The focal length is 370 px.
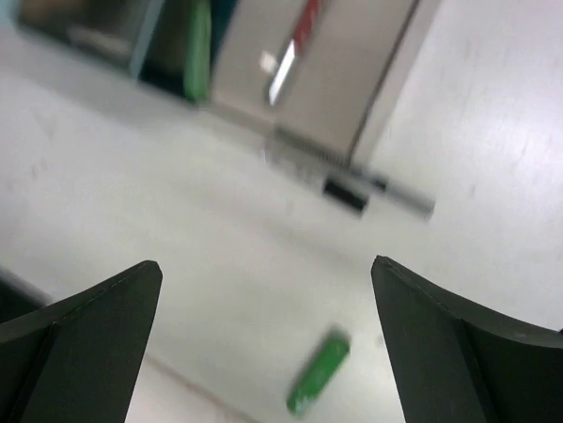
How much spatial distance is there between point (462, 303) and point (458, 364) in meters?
0.020

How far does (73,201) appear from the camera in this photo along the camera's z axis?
343mm

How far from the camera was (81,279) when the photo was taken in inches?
13.67

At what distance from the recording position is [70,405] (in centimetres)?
8.4

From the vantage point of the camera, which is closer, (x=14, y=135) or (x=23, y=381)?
(x=23, y=381)

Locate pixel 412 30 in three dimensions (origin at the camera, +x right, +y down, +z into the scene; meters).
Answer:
(0.086, -0.119, 0.245)

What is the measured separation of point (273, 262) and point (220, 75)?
0.150 m

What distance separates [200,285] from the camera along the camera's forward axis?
0.308m

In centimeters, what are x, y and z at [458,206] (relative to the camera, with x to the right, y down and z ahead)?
(11.6, -0.3, 24.4)

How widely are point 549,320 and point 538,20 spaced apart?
18.4 centimetres

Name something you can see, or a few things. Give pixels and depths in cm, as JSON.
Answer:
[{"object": "grey pencil", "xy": [380, 190], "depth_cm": 25.8}]

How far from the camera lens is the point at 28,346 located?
7.0 centimetres

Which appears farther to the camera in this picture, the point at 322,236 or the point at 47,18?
the point at 47,18

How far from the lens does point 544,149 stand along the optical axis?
227mm

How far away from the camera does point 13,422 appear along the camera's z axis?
67 millimetres

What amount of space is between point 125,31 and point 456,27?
0.828 ft

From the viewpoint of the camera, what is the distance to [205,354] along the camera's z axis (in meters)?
0.311

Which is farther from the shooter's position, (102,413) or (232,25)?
(232,25)
